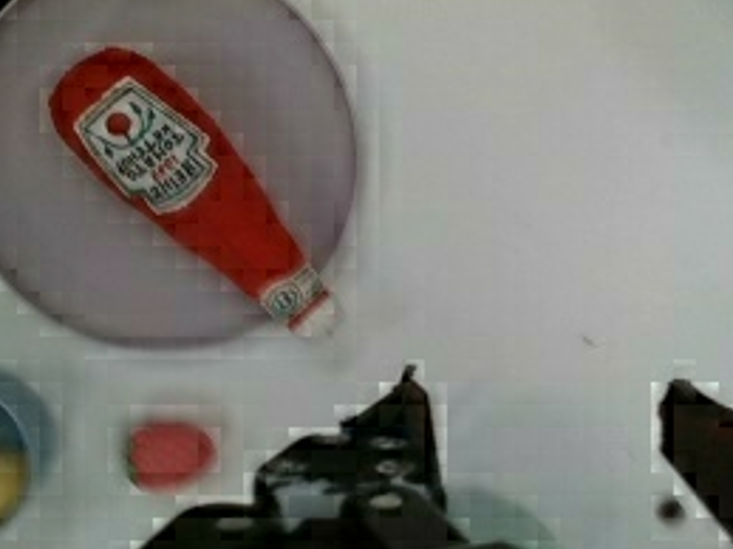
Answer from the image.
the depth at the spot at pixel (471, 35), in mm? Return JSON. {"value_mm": 550}
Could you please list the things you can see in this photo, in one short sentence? There is a red Heinz ketchup bottle, a round greyish plate, a small red strawberry-like object, part of a bluish round container with something yellow in it, and black gripper fingers.
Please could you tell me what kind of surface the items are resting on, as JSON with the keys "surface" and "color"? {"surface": "smooth, flat tabletop", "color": "white or light grey"}
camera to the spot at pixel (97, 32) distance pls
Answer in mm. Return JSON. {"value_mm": 529}
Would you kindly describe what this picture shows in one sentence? Seen from above, a red ketchup bottle lies across a round plate, with a small red object and part of a bluish container nearby and a black gripper reaching in from the bottom and right edges.
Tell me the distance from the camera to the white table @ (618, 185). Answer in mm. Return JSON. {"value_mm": 558}
